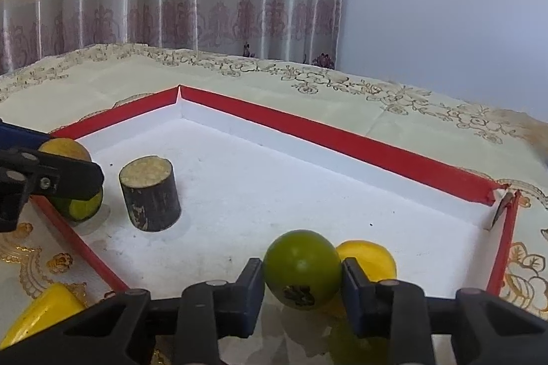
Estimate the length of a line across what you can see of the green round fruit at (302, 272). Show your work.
Physical size: about 3.1 cm
Edges: (302, 230), (302, 309)
Apparent size = 309 - 230 = 79 px
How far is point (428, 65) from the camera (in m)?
1.068
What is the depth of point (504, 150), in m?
0.369
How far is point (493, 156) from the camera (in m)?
0.354
